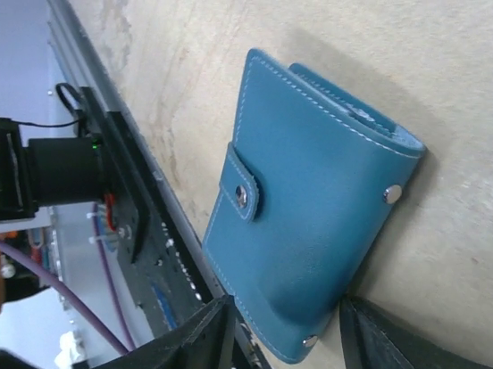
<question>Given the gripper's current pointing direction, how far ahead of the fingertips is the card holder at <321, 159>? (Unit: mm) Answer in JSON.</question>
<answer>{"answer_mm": 20}</answer>
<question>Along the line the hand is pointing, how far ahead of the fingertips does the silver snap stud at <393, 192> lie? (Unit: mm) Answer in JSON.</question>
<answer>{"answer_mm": 7}</answer>
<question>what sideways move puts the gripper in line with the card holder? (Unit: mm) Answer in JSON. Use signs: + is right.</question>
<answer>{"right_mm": 12}</answer>
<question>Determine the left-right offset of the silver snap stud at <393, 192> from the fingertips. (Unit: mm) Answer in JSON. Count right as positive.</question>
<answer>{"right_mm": 33}</answer>
